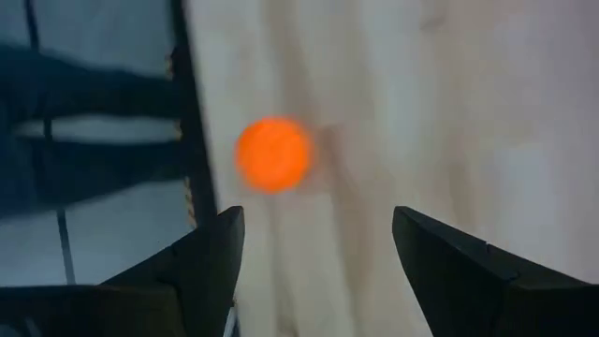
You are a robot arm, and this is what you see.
gripper aperture needed for the orange fruit at <273, 151>? Measure in cm. Answer in a sentence.

The width of the orange fruit at <273, 151> is 5.1 centimeters.

Could you estimate how far the orange fruit at <273, 151> is from the camera? Measure in cm. Answer in a sentence.

Relative to the camera, the orange fruit at <273, 151> sits at a depth of 19.4 centimeters.

